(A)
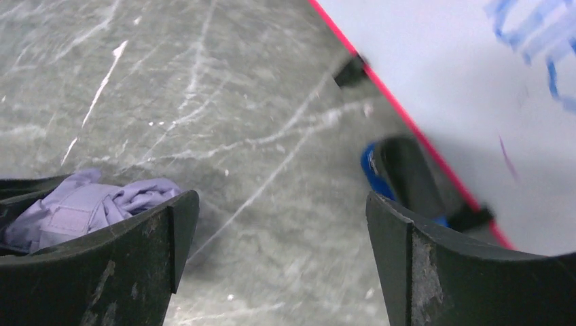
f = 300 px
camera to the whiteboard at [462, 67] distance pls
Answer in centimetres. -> Around 20.0 centimetres.
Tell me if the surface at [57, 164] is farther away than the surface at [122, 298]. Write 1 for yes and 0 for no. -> 1
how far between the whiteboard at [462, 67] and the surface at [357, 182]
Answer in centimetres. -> Around 11.7 centimetres.
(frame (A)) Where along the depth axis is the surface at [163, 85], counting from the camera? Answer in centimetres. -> Around 29.5 centimetres.
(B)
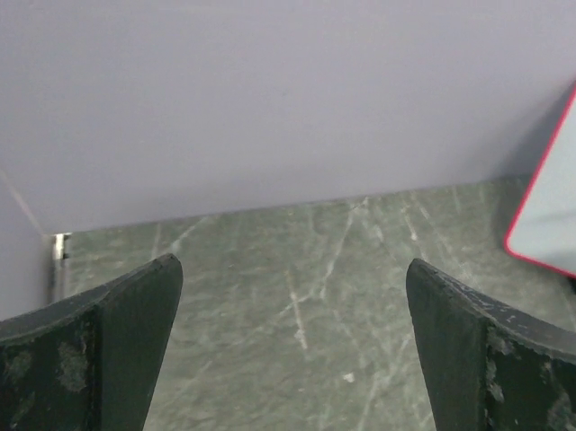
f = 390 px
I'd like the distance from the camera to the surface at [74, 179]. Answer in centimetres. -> Around 47.8 centimetres.
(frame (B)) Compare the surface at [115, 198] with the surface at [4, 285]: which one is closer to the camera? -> The surface at [4, 285].
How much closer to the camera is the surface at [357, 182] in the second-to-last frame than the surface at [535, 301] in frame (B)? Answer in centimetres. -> 32.9 centimetres.
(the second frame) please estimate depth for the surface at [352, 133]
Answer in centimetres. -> Around 52.5 centimetres.
